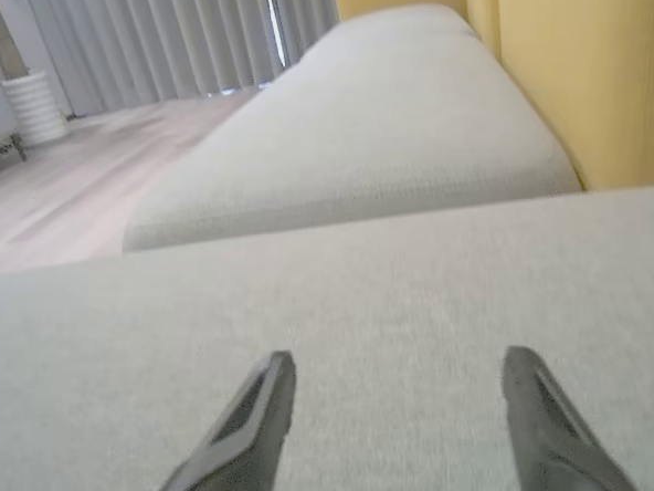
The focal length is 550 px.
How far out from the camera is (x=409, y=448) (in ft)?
0.645

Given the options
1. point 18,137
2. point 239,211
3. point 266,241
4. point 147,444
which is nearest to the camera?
point 147,444

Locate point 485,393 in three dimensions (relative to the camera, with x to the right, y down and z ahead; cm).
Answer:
(6.5, 6.0, 21.2)

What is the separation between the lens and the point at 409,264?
1.082 ft

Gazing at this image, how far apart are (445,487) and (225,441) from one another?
12.4 centimetres

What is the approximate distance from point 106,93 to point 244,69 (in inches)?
38.67

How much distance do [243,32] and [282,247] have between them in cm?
364.7

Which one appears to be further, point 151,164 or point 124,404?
point 151,164

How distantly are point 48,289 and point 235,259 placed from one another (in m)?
0.151

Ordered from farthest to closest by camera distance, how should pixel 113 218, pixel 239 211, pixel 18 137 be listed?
1. pixel 18 137
2. pixel 113 218
3. pixel 239 211

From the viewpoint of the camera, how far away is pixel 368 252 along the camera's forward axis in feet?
1.186

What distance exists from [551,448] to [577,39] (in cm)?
66.2

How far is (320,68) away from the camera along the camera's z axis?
131.1 cm

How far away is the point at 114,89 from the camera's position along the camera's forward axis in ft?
13.200

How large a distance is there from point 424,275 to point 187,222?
411 mm

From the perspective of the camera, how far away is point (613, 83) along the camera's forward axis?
20.52 inches

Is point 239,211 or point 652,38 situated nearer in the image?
point 652,38

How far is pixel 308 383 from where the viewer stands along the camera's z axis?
245 mm

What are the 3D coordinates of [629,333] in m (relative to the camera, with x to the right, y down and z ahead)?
(0.134, 0.038, 0.225)

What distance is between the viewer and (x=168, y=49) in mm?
3868

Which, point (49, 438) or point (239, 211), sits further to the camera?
point (239, 211)

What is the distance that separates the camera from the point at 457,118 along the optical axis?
2.325ft

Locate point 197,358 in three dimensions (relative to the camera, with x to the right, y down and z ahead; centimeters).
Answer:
(-6.7, 5.9, 28.4)
